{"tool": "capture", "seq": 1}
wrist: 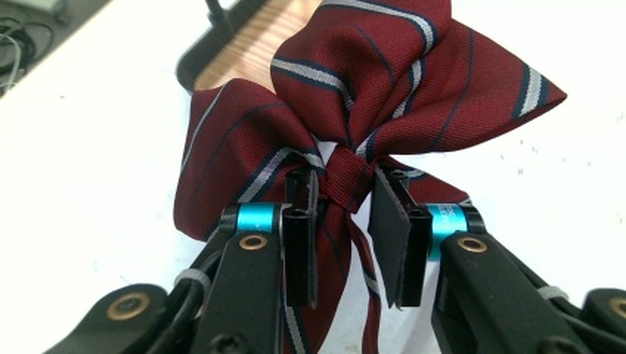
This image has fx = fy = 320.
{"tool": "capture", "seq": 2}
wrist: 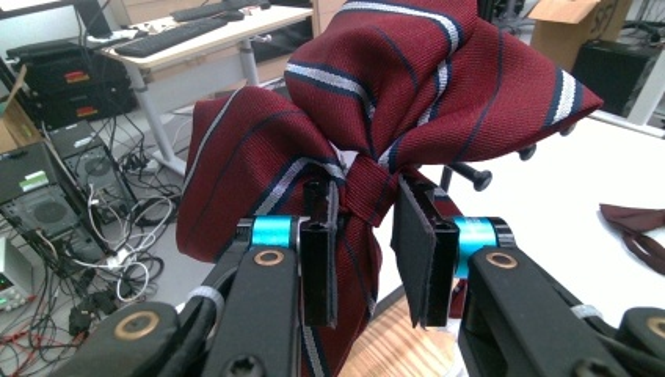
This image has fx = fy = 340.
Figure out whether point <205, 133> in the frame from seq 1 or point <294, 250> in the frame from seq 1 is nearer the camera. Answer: Point <294, 250> in the frame from seq 1
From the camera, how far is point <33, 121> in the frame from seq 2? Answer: About 211.4 centimeters
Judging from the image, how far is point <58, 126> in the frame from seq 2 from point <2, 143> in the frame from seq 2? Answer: About 60.6 centimeters
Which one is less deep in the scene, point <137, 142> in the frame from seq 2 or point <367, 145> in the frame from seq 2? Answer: Point <367, 145> in the frame from seq 2
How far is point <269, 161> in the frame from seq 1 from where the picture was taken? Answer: About 9.8 centimeters
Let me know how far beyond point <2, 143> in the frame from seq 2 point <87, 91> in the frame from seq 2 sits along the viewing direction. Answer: About 53.7 centimeters
